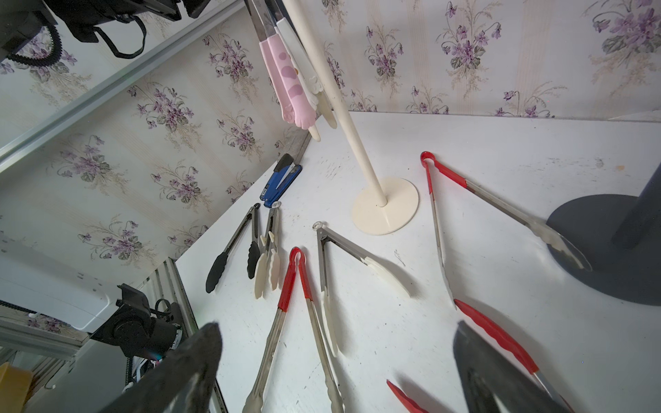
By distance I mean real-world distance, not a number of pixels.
the point at (468, 211)–the point at (394, 246) distance: 5.2 inches.
the point at (238, 377) z-depth: 15.0 inches.
camera-to-point at (461, 227) distance: 14.9 inches.
